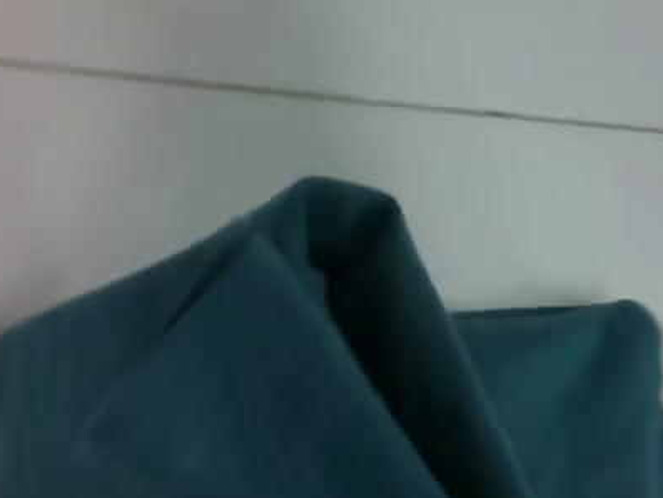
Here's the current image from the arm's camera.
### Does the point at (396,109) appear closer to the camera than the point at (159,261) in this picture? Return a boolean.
false

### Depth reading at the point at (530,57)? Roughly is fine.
That's 539 mm.

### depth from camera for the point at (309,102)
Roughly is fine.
Maybe 444 mm.

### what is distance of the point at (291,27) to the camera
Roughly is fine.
Close to 455 mm.

